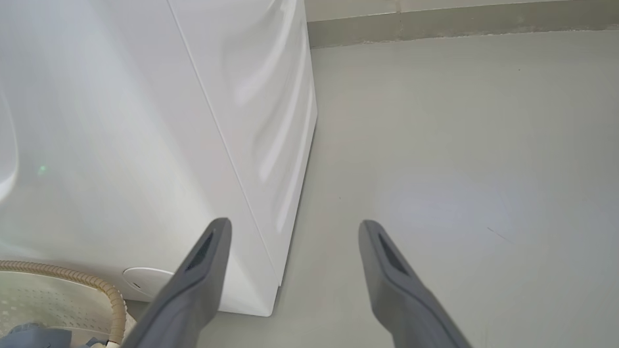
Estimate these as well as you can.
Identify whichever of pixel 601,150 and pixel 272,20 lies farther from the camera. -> Of the two, pixel 601,150 and pixel 272,20, the farther is pixel 601,150.
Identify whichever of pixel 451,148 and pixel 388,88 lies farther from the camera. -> Of the two, pixel 451,148 and pixel 388,88, the farther is pixel 388,88.
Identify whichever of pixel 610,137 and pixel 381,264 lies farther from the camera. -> Of the two, pixel 610,137 and pixel 381,264, the farther is pixel 610,137.
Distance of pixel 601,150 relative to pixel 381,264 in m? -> Measured point to point, pixel 381,264 and pixel 601,150 are 0.603 meters apart.
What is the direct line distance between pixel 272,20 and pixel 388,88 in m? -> The segment joining pixel 272,20 and pixel 388,88 has a length of 0.415 meters.
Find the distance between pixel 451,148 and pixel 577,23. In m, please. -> The segment joining pixel 451,148 and pixel 577,23 has a length of 0.517 meters.
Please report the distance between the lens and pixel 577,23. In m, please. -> The depth of pixel 577,23 is 0.759 meters.
